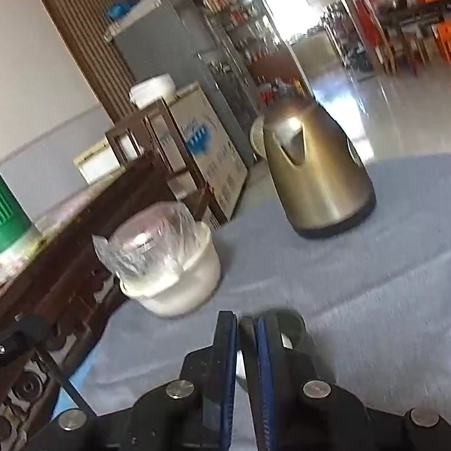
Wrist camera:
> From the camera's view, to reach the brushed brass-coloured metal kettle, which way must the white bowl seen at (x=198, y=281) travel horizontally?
Right
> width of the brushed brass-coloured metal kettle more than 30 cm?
Nope
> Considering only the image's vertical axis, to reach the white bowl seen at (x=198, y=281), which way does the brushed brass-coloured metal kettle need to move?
Down
